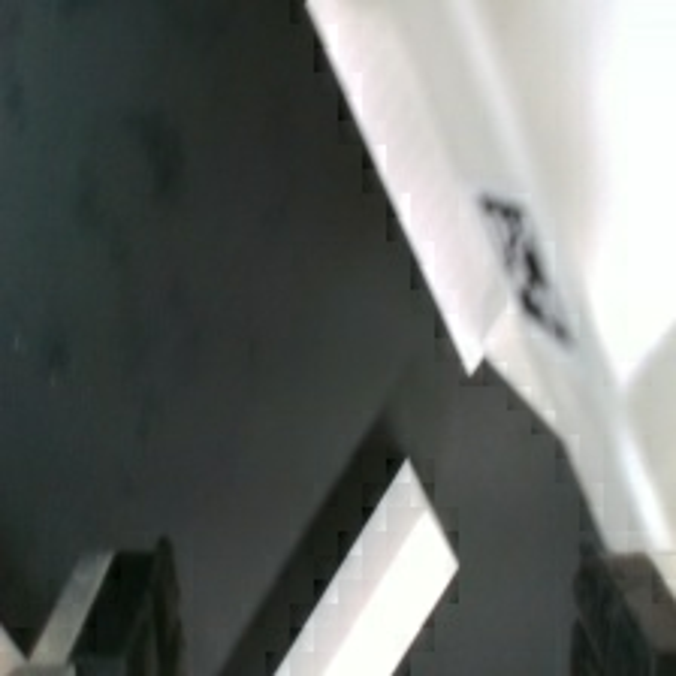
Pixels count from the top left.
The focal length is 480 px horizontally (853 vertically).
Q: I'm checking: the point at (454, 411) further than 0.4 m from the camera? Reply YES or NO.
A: NO.
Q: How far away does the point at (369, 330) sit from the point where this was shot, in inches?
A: 8.2 in.
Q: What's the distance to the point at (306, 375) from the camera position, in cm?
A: 20.7 cm.
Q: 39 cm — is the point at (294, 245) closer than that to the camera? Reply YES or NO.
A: YES.
